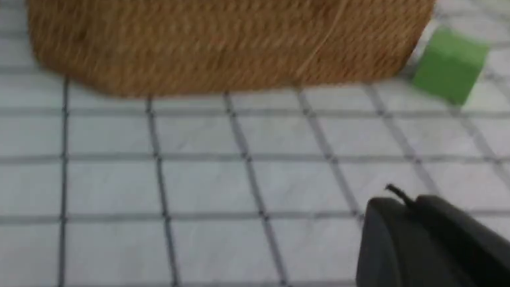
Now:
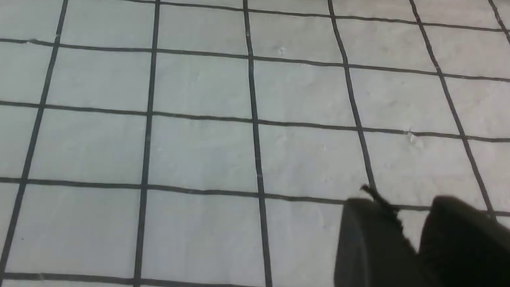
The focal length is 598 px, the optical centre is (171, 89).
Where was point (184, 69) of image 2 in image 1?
[94, 172]
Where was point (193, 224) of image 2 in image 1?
out of view
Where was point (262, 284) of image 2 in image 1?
out of view
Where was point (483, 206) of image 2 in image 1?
hidden
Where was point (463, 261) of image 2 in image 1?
on the gripper
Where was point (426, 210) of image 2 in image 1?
on the gripper
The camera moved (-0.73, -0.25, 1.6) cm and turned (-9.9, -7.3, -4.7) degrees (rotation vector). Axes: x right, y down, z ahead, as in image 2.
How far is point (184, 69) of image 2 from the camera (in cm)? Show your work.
In image 1: (94, 172)
Lens distortion: small
Corrected for the turn = (94, 172) rotated by (9.9, 7.3, 4.7) degrees = (169, 64)
Disparity in x = 169 - 184 = -15 px
Pixels from centre = 169 - 171 = -2 px
Depth = (focal length · move right - pixels from centre · move ahead) / disparity = (598 · (-0.73) - (-2) · 1.6) / (-15) = (-436.54 - (-3.2)) / (-15) = -433.34 / (-15) = 28.9 cm
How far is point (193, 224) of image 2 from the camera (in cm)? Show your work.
In image 1: out of view, so can't triangulate
Estimated depth ≈ 23.8 cm
